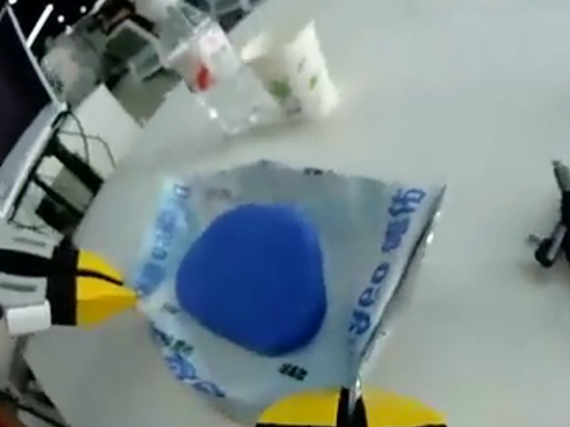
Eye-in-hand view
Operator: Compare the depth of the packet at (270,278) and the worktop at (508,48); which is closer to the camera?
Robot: The packet.
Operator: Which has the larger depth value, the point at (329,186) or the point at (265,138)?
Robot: The point at (265,138).
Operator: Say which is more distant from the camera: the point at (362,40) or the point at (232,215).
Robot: The point at (362,40).
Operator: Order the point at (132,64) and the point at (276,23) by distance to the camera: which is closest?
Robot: The point at (276,23).
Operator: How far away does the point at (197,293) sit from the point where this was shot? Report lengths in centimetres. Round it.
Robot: 19 cm.
